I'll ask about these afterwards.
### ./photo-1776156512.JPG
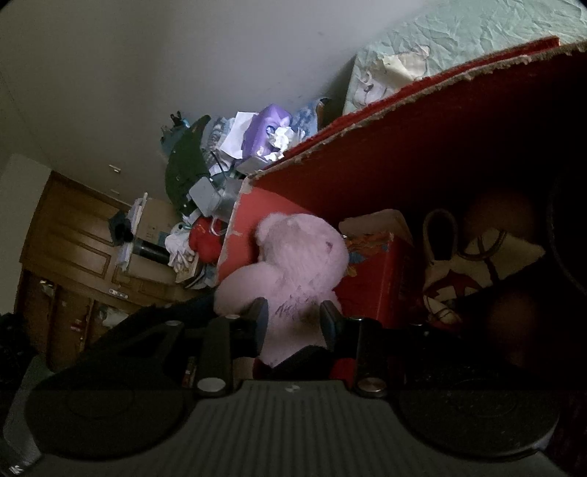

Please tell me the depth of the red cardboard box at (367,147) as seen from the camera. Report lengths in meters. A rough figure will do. Approximately 0.15 m
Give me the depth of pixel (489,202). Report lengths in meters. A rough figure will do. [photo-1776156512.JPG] Approximately 0.13 m
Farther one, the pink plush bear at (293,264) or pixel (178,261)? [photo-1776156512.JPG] Pixel (178,261)
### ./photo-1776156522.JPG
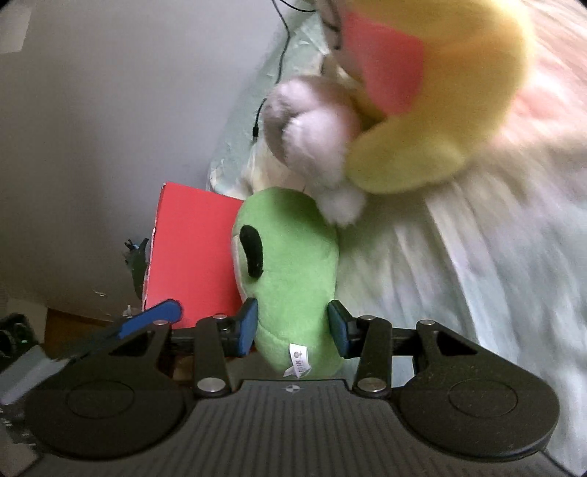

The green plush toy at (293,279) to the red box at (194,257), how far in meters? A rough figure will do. Approximately 0.18 m
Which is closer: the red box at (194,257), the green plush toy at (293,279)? The green plush toy
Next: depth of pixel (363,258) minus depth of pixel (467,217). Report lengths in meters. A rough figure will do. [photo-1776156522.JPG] Approximately 0.06 m
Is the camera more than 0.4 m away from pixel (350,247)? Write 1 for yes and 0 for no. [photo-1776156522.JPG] 0
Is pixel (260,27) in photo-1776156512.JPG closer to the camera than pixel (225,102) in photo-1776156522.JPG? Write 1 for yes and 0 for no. 1
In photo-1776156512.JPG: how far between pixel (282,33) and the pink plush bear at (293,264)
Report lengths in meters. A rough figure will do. Approximately 0.54 m
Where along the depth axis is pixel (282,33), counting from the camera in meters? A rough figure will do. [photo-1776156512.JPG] Approximately 0.46 m
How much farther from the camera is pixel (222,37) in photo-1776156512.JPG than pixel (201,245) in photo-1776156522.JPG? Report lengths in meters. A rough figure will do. 0.19 m
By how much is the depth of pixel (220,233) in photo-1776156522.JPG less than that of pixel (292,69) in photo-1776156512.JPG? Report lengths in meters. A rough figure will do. 0.24 m
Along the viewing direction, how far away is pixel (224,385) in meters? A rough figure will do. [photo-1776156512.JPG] Approximately 0.06 m
